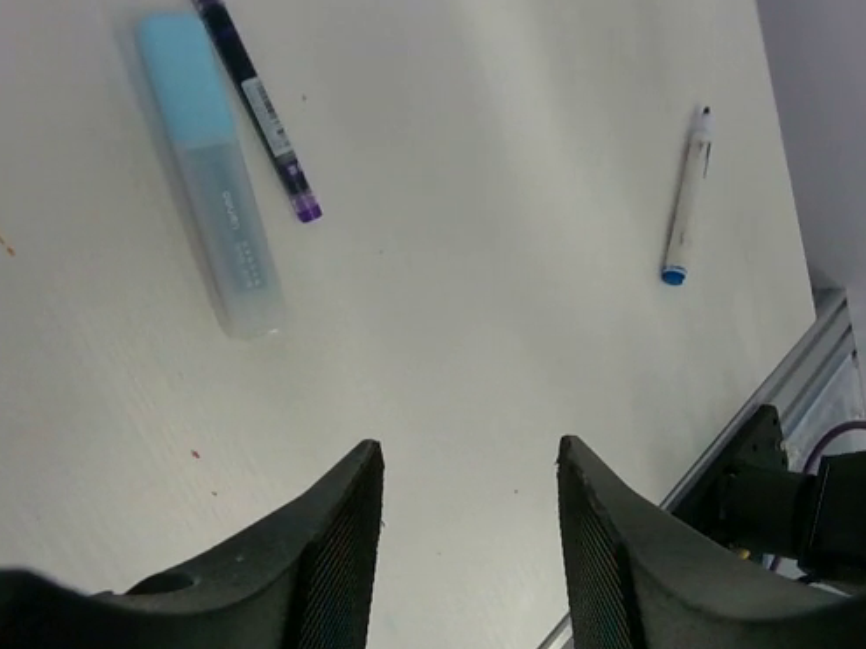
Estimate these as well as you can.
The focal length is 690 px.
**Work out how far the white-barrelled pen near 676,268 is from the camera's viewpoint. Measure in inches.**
~18.5 in.

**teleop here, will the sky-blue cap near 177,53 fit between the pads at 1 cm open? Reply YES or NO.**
NO.

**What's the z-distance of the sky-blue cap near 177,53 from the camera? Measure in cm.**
~24.2 cm.

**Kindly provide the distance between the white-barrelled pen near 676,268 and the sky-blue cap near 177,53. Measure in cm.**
~33.6 cm.

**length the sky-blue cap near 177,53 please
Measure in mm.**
~47 mm.

